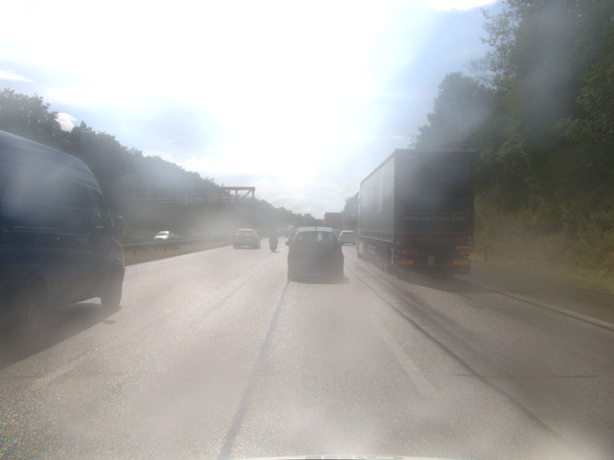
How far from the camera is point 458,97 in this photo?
51.2 meters

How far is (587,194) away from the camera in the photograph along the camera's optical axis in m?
31.3

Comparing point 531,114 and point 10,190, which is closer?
point 10,190

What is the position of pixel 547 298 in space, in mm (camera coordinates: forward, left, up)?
(13874, -5430, -1485)

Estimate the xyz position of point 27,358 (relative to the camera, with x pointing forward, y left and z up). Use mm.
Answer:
(7231, 3228, -1412)

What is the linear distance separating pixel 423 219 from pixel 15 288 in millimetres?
13433

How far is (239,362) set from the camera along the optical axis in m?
7.10

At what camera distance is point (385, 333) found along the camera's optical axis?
29.9 ft

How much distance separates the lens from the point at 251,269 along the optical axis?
23244 mm

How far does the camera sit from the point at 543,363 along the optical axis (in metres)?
7.14

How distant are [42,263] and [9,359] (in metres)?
1.56

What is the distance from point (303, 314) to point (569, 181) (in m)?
31.0

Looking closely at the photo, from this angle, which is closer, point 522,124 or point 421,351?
point 421,351

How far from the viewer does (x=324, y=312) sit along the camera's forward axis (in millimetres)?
11314

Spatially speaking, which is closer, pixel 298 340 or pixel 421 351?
pixel 421 351

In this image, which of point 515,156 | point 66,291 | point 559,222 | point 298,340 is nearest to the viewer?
point 298,340

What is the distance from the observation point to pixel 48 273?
337 inches

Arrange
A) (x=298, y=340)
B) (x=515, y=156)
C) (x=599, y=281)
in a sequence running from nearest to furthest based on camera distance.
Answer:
(x=298, y=340) → (x=599, y=281) → (x=515, y=156)

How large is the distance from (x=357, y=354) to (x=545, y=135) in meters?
39.1

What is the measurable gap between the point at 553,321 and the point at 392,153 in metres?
10.9

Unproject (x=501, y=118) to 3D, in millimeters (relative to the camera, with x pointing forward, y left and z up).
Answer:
(35331, -11177, 6123)

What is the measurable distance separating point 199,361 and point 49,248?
2.96 meters

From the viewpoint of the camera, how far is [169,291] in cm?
1507
